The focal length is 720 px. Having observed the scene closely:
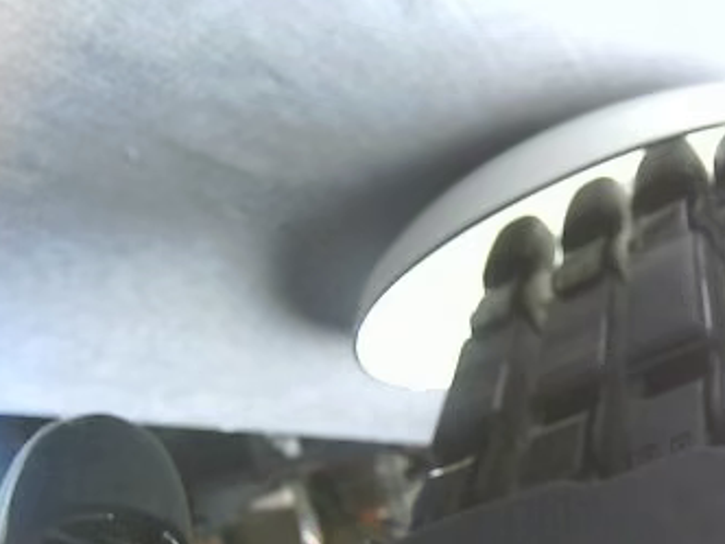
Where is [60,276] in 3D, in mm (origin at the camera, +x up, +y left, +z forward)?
(-3, 81, 223)

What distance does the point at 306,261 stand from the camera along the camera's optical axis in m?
0.25

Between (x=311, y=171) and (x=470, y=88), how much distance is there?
0.156 ft

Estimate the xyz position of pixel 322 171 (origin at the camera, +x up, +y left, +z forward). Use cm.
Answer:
(2.6, 1.0, 20.3)

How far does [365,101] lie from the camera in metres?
0.18

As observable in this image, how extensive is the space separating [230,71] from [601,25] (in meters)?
0.09

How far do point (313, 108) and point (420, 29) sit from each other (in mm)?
32

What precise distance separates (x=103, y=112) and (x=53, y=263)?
0.210 feet

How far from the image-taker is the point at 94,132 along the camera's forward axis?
6.77 inches

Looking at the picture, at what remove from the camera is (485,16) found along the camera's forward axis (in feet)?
0.54

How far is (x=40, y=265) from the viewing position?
0.21 metres

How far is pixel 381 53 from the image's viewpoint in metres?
0.17

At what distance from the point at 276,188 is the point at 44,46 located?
0.07 m

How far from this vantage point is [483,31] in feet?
0.55

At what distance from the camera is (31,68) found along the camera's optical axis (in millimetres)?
152

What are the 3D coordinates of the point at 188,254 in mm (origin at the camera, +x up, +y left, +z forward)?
(4, 49, 228)

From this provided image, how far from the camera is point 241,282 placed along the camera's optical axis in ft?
0.82
